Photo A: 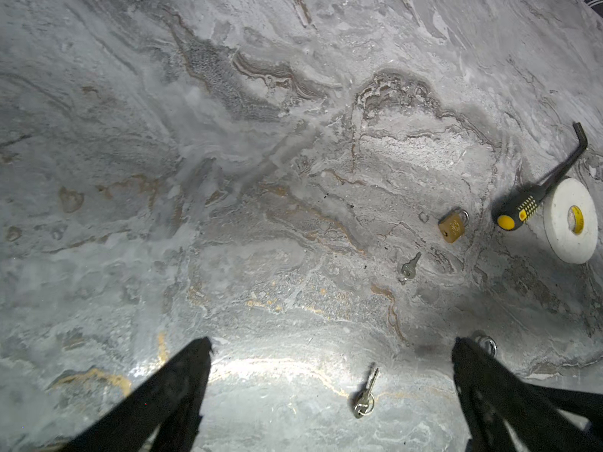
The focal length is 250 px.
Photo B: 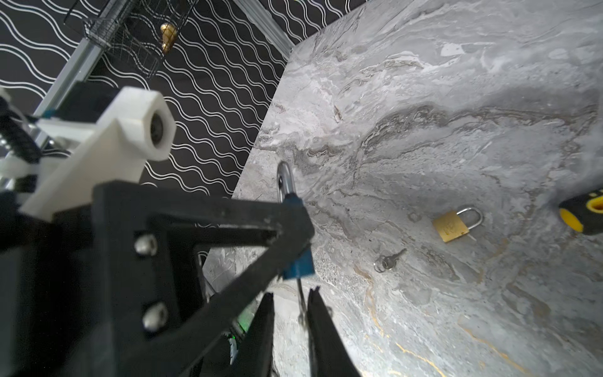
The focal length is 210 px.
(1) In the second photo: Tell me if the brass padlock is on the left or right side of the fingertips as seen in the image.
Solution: Right.
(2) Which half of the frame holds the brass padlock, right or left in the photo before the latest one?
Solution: Right.
